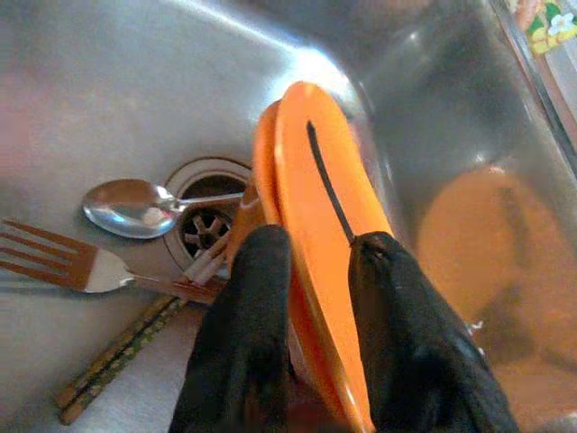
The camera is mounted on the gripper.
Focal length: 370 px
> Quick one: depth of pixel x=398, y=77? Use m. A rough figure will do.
0.34 meters.
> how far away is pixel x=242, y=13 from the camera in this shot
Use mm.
294 millimeters.
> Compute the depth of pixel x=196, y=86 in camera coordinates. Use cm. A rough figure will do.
27 centimeters.
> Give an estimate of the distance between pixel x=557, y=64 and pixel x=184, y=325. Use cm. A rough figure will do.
41 centimeters.
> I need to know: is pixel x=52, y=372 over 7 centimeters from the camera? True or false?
True.
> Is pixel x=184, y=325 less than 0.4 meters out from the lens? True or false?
True.
